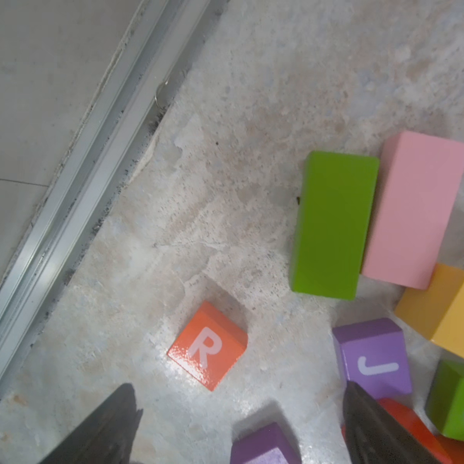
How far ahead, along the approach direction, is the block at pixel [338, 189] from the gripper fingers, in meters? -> 0.049 m
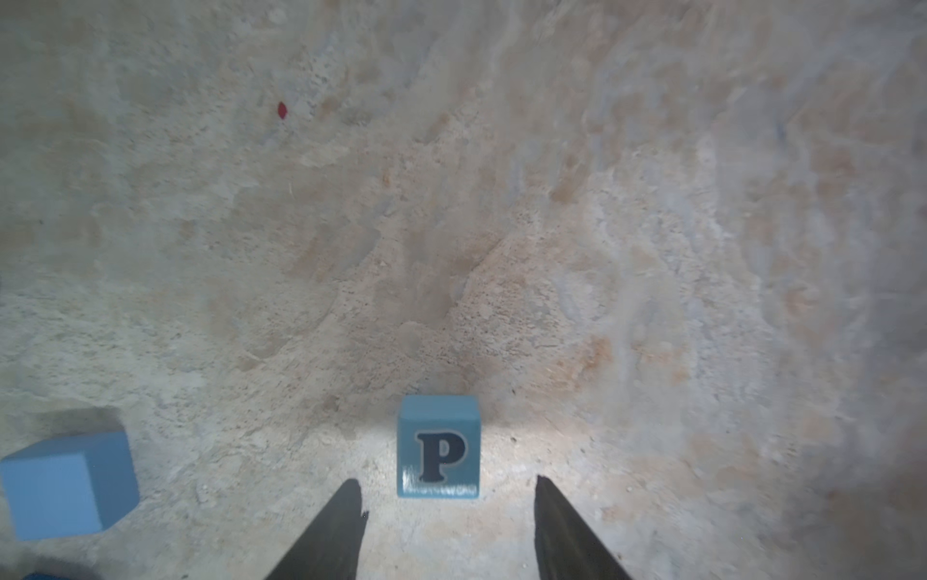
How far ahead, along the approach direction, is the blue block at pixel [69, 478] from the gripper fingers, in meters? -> 0.009 m
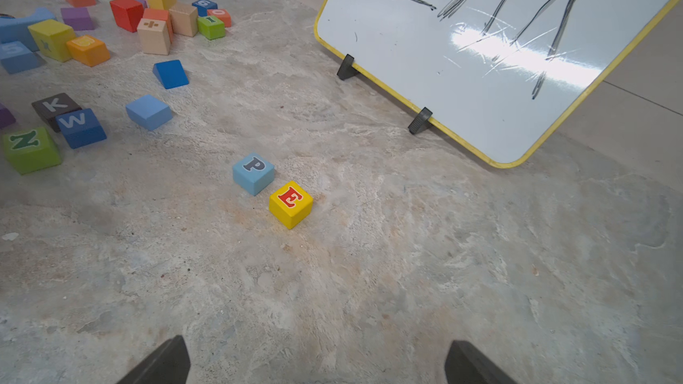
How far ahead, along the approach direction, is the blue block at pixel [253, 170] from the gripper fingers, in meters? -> 0.180 m
